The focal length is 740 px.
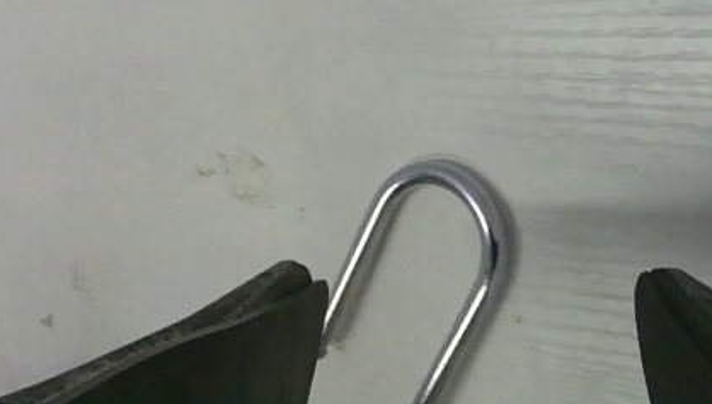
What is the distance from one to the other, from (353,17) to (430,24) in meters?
0.027

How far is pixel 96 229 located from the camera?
1.057 feet

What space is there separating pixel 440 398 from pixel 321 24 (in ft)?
0.376

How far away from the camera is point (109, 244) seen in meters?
0.318

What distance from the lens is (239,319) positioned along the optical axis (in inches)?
4.50

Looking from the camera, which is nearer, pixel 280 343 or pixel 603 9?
pixel 280 343

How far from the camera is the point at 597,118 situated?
16.8cm

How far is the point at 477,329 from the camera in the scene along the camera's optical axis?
202mm

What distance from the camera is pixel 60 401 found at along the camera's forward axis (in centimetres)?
8.6

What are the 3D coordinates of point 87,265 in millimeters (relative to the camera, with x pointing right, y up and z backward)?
(-109, -26, -332)

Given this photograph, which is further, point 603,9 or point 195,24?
point 195,24

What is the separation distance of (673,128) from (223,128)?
15.3 cm

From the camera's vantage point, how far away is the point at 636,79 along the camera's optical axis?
16.0 centimetres

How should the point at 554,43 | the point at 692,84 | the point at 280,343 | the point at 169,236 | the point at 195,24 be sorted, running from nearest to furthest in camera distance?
the point at 280,343 → the point at 692,84 → the point at 554,43 → the point at 195,24 → the point at 169,236

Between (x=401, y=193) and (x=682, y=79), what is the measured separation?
0.086 meters

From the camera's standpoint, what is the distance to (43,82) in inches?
12.96

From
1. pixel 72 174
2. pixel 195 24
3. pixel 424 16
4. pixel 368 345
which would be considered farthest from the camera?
pixel 72 174

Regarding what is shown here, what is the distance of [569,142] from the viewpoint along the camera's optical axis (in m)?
0.174

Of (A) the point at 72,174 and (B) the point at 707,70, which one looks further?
(A) the point at 72,174

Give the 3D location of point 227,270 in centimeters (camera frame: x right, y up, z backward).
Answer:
(-4.3, -2.4, -27.1)

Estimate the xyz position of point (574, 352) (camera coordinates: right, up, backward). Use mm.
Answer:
(56, -38, -183)

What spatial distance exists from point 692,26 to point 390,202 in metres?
0.096
